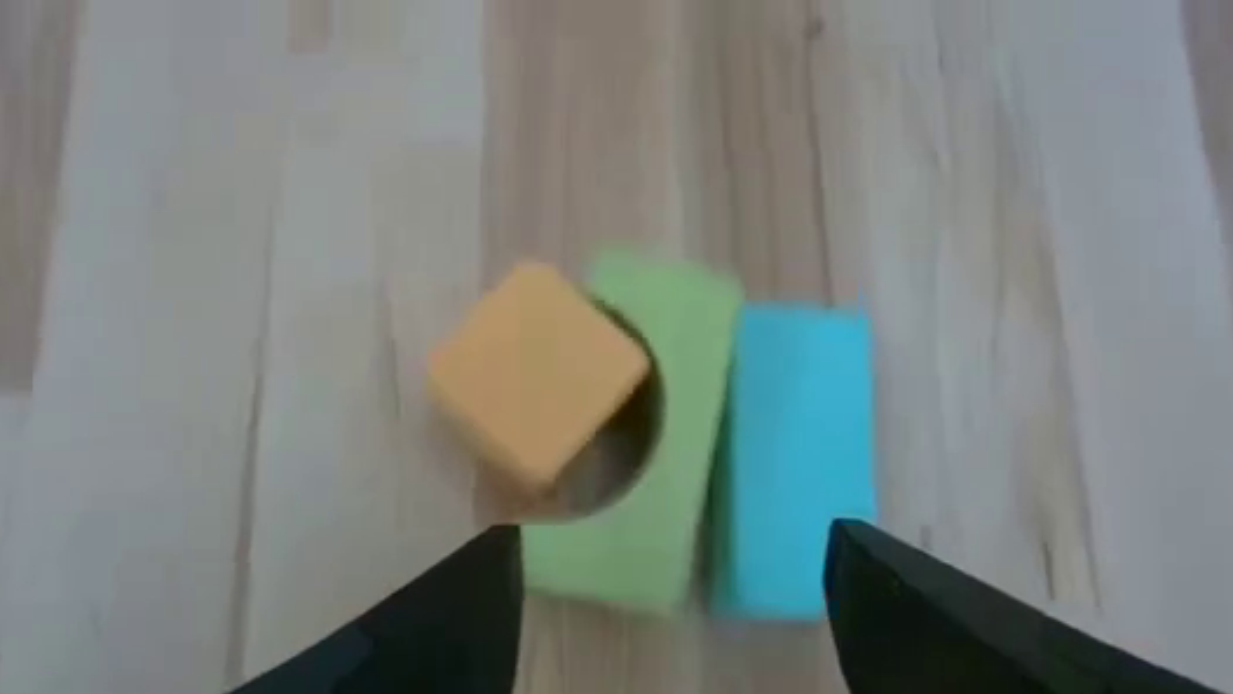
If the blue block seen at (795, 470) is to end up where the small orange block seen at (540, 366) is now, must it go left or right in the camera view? left
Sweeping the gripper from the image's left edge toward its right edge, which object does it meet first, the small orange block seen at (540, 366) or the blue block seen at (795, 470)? the small orange block
